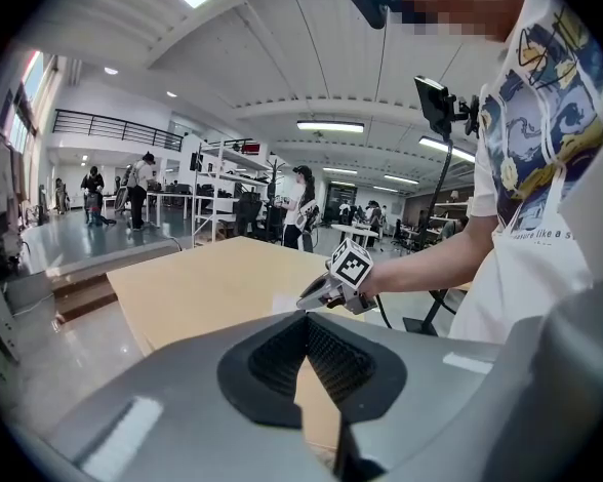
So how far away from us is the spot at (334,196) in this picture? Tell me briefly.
4.84 m from the camera.
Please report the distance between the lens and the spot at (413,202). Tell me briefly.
Maybe 4.47 m.
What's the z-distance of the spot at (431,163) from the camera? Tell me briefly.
About 3.07 m from the camera.
